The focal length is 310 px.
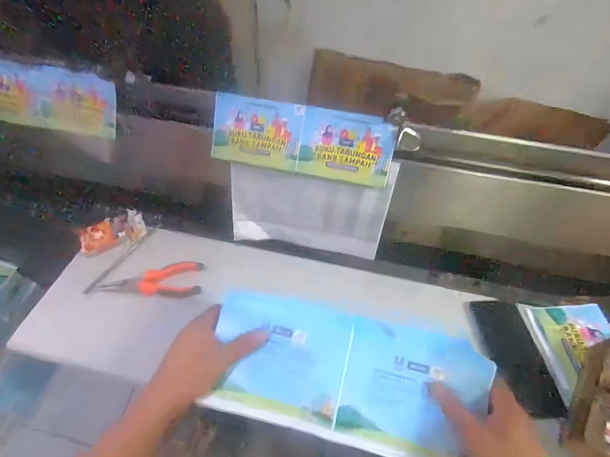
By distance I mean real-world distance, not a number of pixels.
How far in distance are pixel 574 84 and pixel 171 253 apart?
4.432ft

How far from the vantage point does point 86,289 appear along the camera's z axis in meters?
0.500

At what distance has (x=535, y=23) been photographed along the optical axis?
1.086m

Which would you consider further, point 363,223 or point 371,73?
point 371,73

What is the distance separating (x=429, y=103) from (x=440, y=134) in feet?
0.347

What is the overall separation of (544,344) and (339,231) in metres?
0.361

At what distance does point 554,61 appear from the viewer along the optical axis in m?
1.085

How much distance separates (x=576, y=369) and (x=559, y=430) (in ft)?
0.302

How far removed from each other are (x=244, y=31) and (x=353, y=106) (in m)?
0.396

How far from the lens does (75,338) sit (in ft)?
1.504

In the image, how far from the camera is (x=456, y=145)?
0.941m

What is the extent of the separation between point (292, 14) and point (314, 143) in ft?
1.946

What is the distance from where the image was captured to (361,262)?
0.649 m

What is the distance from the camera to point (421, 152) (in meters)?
1.000

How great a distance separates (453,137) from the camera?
0.940m

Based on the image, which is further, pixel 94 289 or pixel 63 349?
pixel 94 289

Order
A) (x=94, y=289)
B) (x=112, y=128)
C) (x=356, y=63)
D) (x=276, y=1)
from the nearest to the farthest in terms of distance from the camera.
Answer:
(x=94, y=289)
(x=112, y=128)
(x=276, y=1)
(x=356, y=63)

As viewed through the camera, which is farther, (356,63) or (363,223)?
(356,63)

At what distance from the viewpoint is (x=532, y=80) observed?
1148mm

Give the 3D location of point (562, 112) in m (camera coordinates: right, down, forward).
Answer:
(0.785, -0.352, 0.956)

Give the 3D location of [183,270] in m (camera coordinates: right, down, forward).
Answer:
(-0.200, 0.069, 0.517)

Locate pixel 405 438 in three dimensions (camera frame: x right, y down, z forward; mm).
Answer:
(105, 219, 327)

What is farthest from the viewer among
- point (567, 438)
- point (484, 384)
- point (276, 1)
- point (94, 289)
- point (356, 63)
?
point (356, 63)
